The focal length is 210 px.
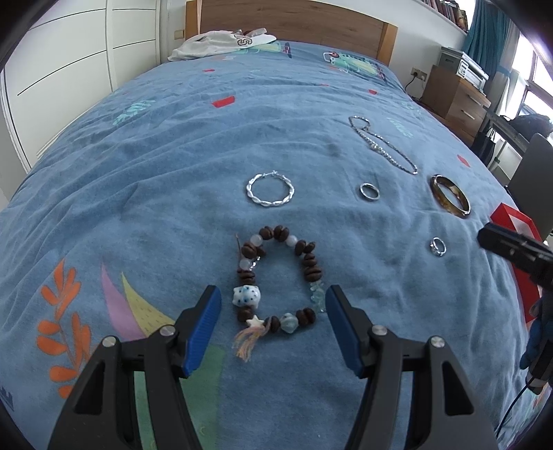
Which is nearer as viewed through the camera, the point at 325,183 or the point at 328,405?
the point at 328,405

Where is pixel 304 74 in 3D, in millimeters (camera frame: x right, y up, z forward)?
(97, 511, 540)

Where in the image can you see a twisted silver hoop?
(270, 190)

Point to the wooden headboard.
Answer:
(286, 17)

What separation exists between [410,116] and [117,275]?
71.0 centimetres

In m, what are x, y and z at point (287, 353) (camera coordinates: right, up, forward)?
(0.007, -0.067, 0.105)

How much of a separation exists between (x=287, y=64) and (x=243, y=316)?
881 mm

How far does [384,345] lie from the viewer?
0.207ft

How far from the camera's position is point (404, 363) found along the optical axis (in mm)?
60

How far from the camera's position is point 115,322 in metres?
0.099

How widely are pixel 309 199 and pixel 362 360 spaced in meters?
0.133

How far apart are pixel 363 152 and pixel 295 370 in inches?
9.35

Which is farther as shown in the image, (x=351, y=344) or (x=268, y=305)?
(x=268, y=305)

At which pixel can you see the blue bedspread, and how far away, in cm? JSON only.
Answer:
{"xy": [155, 155], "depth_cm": 18.5}

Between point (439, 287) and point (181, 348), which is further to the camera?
point (439, 287)

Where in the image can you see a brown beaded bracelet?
[280, 280]

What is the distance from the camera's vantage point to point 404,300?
13.0 centimetres

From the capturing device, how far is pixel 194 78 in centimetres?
42.1

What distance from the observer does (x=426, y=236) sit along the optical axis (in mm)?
165

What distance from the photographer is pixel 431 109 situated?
3.893 ft

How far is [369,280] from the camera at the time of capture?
0.450 feet
